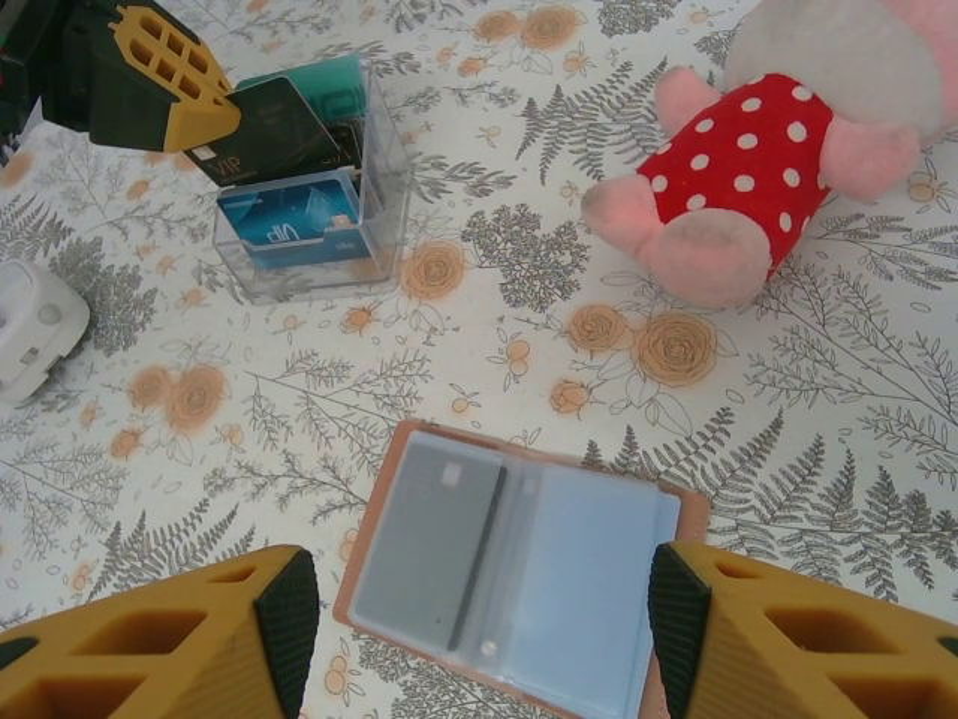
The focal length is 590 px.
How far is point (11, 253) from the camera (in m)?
0.500
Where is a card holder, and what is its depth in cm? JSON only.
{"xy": [500, 565], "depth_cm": 26.8}
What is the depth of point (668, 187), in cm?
26.0
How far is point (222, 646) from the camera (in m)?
0.063
